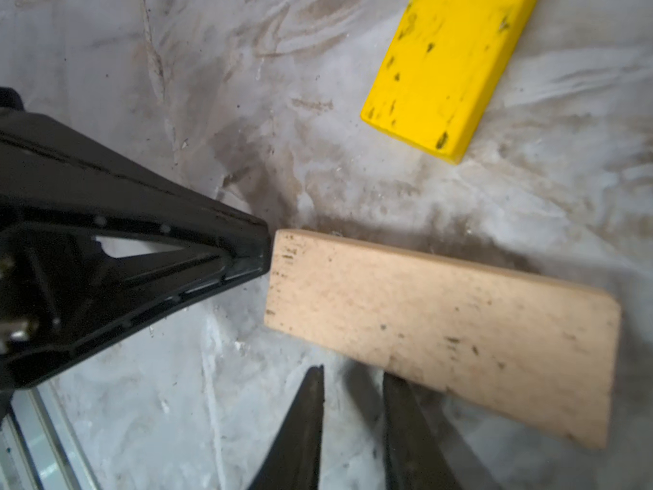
Question: From the image, estimate how long the beige plank really is. Round it.
Answer: 9 centimeters

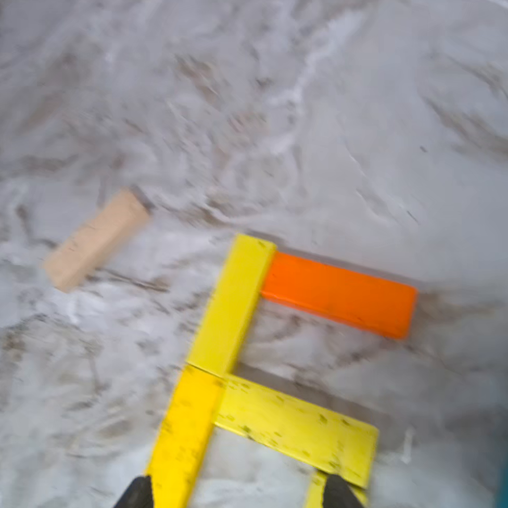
Question: From the image, estimate how long the orange bar at <371, 303> really is. Round it.
Answer: 9 centimeters

